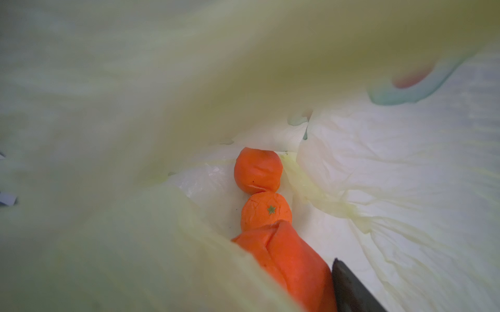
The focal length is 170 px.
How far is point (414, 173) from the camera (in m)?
0.292
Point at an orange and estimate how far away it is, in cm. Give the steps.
Location: (259, 166)
Endpoints: (234, 168), (281, 175)
Size in the image = sqrt((281 - 234)^2 + (175 - 168)^2) = 48 px
Actual size: about 5.9 cm
Depth = focal length * actual size / size in the image = 170 * 5.9 / 48 = 20.9 cm
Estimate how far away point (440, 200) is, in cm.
26.5
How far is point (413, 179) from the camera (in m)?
0.285
